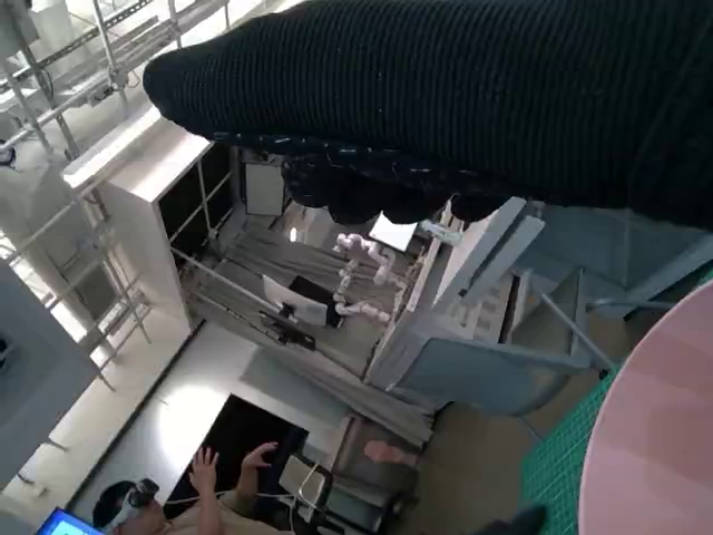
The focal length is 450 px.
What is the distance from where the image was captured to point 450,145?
7.5 cm

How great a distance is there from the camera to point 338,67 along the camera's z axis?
0.08 metres

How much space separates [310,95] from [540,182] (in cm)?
4.3

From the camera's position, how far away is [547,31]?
6.6cm

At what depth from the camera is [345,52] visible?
77 millimetres

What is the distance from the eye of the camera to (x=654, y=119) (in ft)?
0.20

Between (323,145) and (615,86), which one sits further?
(323,145)

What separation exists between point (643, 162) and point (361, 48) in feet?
0.16

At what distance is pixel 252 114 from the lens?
0.09 metres

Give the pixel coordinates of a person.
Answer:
(212, 501)

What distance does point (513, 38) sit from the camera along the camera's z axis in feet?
0.22

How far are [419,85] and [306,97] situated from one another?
21mm

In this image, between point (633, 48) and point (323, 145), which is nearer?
point (633, 48)

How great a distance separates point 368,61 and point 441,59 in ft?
0.04

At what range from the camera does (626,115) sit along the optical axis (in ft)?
0.21

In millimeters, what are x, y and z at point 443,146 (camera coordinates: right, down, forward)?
(15, -20, 76)

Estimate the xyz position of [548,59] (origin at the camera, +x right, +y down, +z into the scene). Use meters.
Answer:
(0.029, -0.030, 0.066)
